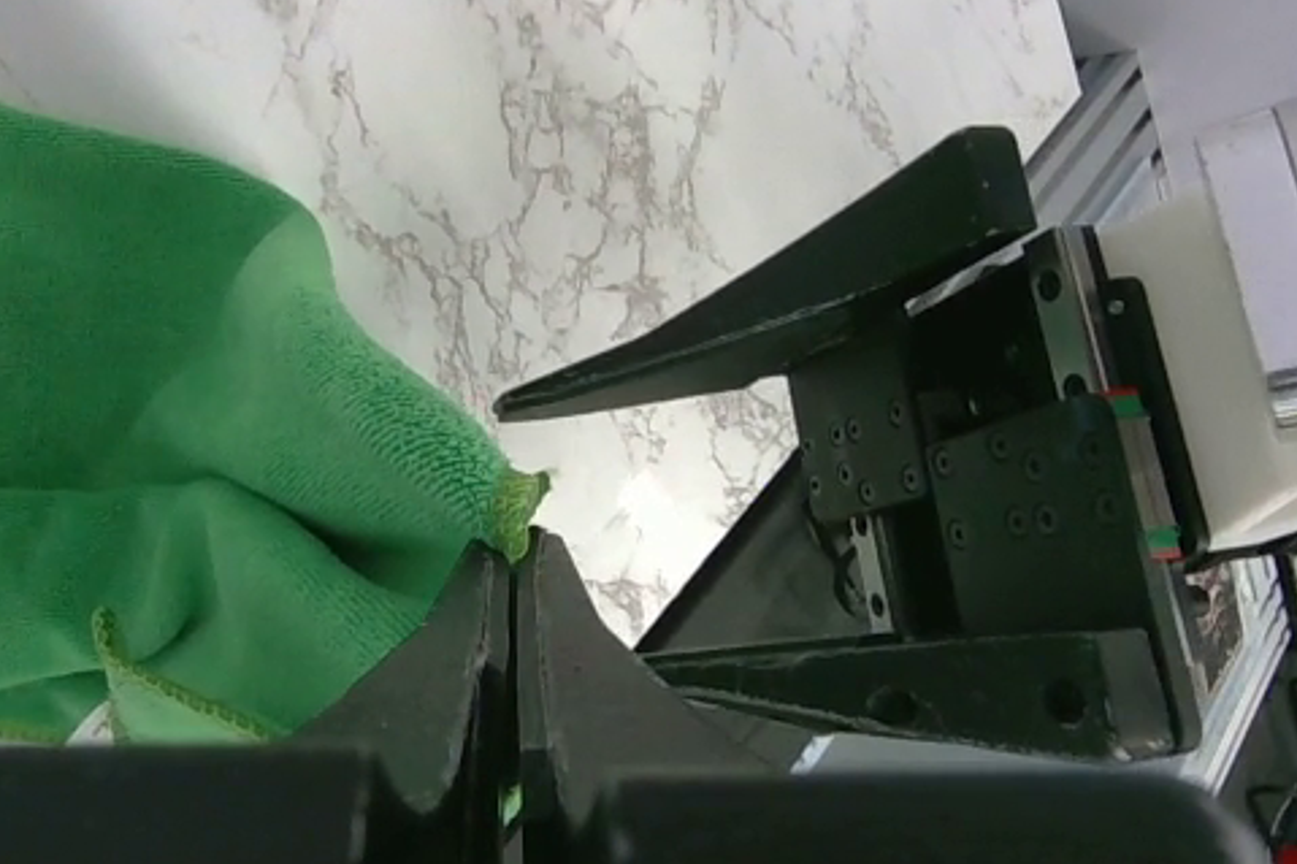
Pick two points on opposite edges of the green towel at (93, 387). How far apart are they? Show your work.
True size ≈ 15.6 cm
Opposite edges: (93, 131), (93, 708)
Apparent size = 708 − 131 = 577 px
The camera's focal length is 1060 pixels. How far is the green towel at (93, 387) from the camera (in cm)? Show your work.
Distance = focal length × true size / apparent size = 1060 × 15.6 / 577 = 28.7 cm
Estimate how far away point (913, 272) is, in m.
0.200
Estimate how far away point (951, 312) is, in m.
0.226
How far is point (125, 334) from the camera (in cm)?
29.4
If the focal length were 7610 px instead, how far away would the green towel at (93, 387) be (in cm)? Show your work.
Distance = focal length × true size / apparent size = 7610 × 15.6 / 577 = 205.7 cm
